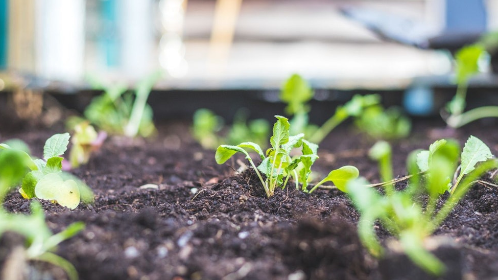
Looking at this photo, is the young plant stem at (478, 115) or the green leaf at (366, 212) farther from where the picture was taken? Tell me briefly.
The young plant stem is farther.
